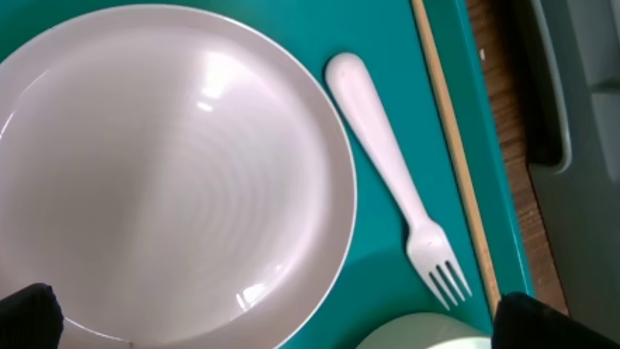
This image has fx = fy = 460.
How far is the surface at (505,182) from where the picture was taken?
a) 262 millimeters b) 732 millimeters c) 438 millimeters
a) 262 millimeters
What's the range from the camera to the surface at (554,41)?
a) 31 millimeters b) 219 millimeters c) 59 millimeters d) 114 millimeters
b) 219 millimeters
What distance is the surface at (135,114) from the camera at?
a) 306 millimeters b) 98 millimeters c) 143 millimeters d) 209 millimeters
d) 209 millimeters
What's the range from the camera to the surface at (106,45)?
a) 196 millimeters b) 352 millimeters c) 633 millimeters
a) 196 millimeters
